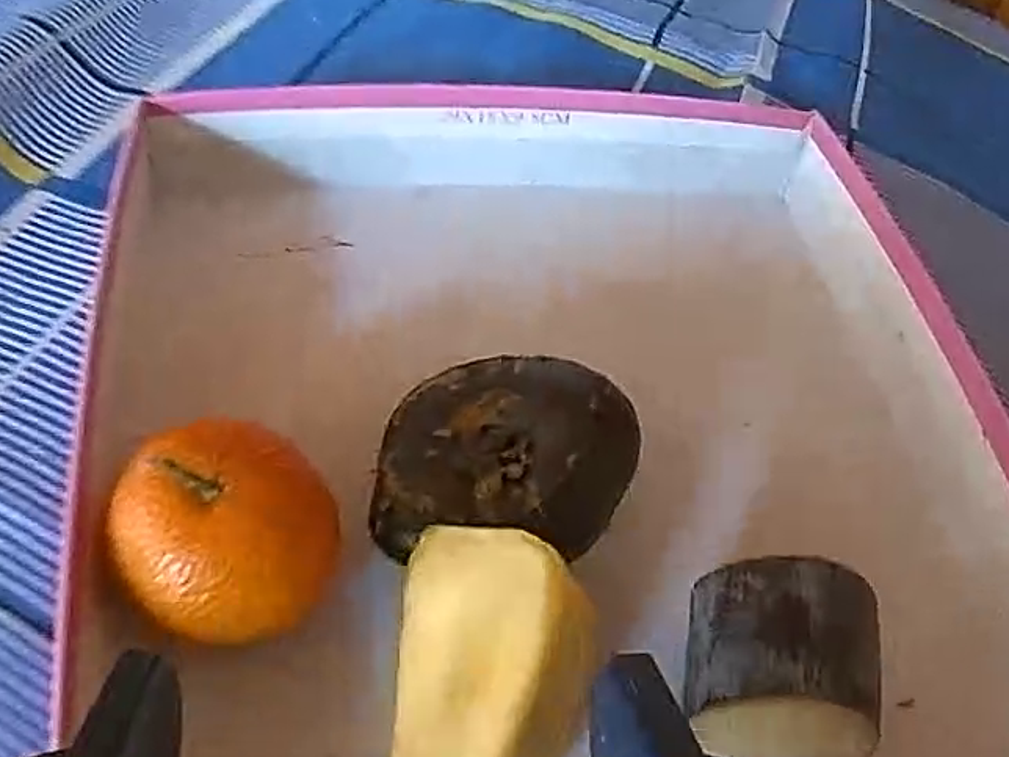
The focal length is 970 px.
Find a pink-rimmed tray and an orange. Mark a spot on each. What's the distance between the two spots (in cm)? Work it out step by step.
Pink-rimmed tray: at (925, 307), depth ≈ 20.4 cm
Orange: at (221, 530), depth ≈ 14.9 cm
Offset in the image plane ≈ 16.1 cm
Depth offset = 20.4 - 14.9 = 5.5 cm
Straight-line distance = √(offset in the image plane² + depth offset²) = √(16.1² + 5.5²) = 17.0 cm
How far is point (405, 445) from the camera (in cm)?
17.4
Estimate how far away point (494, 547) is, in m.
0.15
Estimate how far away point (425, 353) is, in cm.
21.8
